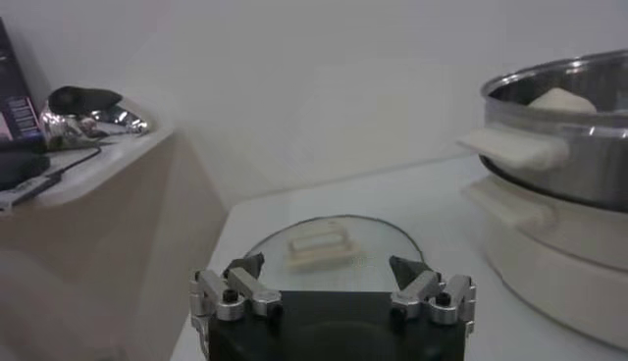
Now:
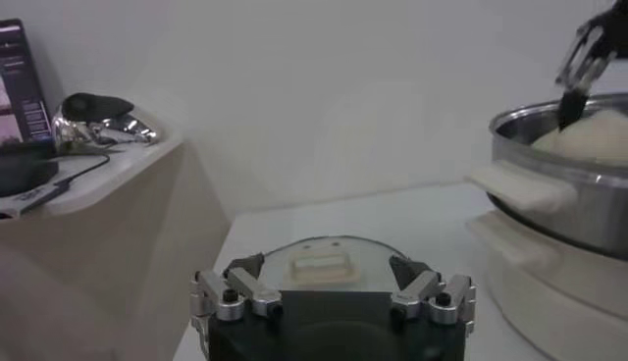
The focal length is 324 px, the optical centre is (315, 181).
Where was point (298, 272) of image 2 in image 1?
[297, 252]
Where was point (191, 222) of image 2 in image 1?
[189, 212]
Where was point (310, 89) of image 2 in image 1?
[300, 70]
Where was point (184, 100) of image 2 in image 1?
[174, 89]
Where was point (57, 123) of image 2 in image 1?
[45, 118]
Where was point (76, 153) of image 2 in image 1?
[67, 148]
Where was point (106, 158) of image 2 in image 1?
[97, 149]
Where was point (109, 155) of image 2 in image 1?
[100, 147]
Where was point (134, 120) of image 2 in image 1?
[124, 111]
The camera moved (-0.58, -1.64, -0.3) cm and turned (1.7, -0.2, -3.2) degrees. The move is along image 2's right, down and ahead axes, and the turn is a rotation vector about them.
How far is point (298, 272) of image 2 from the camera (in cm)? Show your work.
Same point in image 1: (297, 252)
Lens distortion: small
Corrected for the turn = (297, 252) rotated by (-1.7, 0.2, 3.2) degrees = (294, 261)
Shift in y = 261 − 272 = -11 px
Pixels from centre = 261 − 181 = 80 px
Depth = (focal length × move down − pixels from centre × move ahead) / shift = (324 × (-1.64) − 80 × (-0.3)) / (-11) = (-531.36 − (-24)) / (-11) = -507.36 / (-11) = 46.1 cm
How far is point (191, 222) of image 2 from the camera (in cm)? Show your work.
Same point in image 1: (189, 212)
Lens distortion: small
Corrected for the turn = (189, 212) rotated by (-1.7, 0.2, 3.2) degrees = (188, 215)
Shift in y = 215 − 222 = -7 px, too small to triangulate
Estimated depth ≈ 75.8 cm
